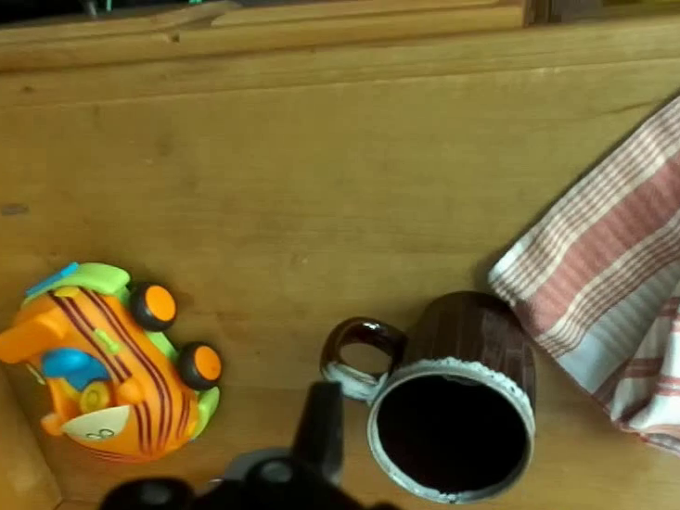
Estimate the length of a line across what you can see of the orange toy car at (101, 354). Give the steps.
Actual span ≈ 11.7 cm
Edge pixels: (42, 281), (178, 449)
Apparent span = √((178 − 42)² + (449 − 281)²) = 216 px
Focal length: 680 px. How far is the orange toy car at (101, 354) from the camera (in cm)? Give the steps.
Depth = focal length × actual span / apparent span = 680 × 11.7 / 216 = 36.8 cm
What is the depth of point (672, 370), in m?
0.305
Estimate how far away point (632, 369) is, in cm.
32.3
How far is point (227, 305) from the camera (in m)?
0.390
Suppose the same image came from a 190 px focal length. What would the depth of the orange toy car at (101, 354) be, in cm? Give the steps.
Depth = focal length × actual span / apparent span = 190 × 11.7 / 216 = 10.3 cm
